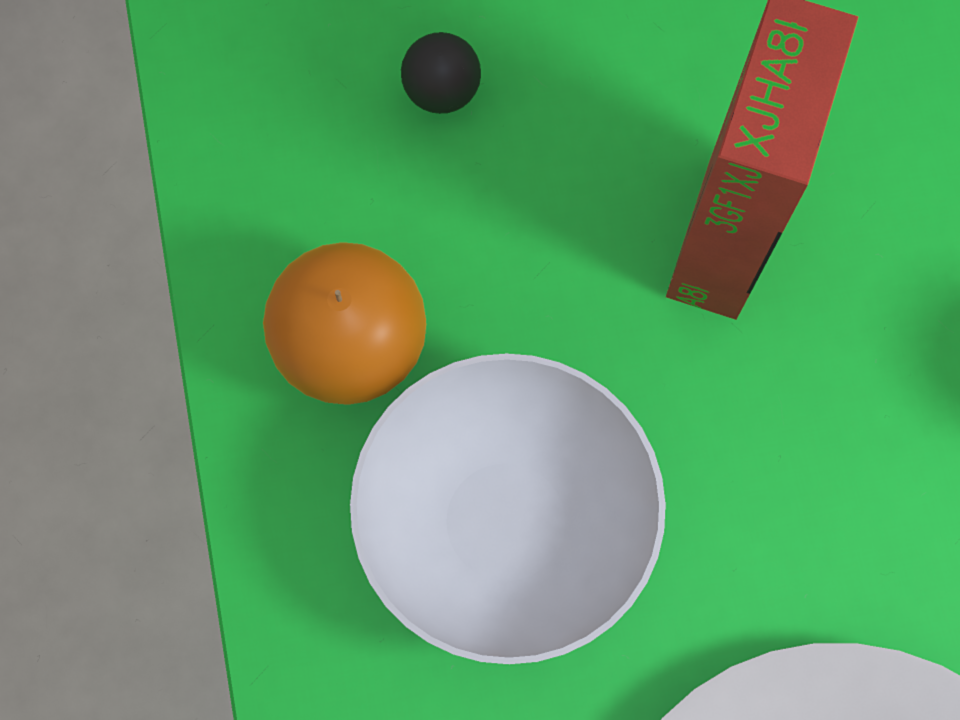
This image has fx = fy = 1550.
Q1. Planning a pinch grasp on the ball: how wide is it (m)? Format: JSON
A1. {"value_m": 0.041}

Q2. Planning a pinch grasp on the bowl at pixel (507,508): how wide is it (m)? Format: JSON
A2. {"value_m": 0.148}

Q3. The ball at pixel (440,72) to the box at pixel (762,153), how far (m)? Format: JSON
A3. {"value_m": 0.222}

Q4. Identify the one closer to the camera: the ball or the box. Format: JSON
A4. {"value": "box"}

